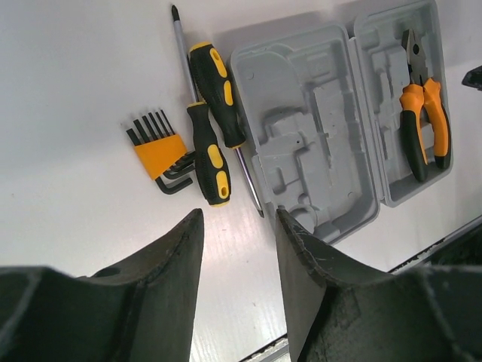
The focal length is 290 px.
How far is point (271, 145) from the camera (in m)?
0.260
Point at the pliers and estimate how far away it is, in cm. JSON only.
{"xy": [420, 94], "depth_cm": 30.9}
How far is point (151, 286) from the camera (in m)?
0.066
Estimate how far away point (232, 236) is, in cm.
27.0
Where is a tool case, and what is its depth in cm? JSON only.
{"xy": [318, 90], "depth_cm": 26.9}
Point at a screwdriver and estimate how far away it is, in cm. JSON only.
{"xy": [209, 161], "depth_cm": 22.8}
